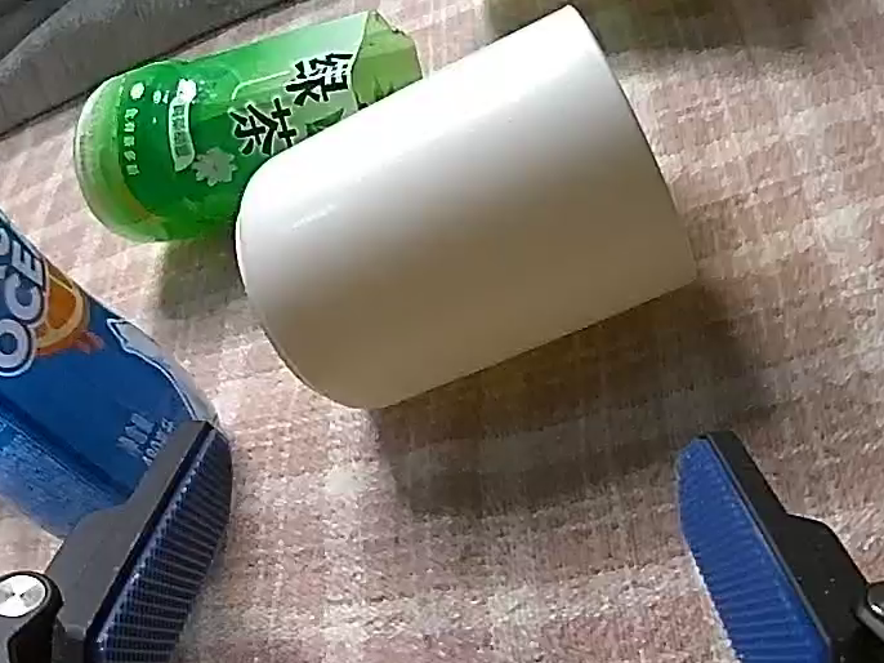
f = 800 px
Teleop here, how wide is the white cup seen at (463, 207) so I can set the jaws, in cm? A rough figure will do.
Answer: 7
